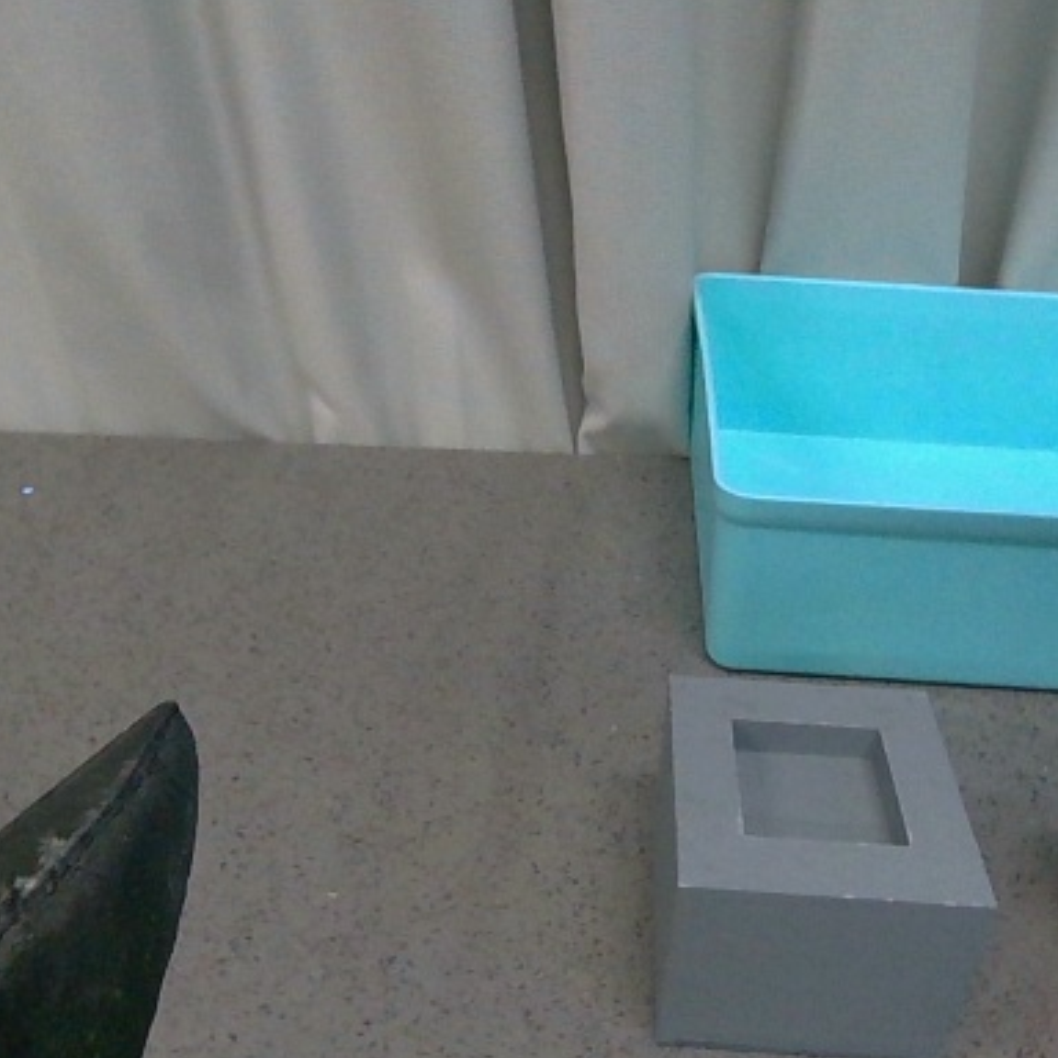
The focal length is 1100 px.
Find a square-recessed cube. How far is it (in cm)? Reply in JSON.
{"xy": [825, 896], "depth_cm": 31.1}
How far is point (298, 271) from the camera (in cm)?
61.0
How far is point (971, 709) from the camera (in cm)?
49.3
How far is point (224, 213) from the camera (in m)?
0.608
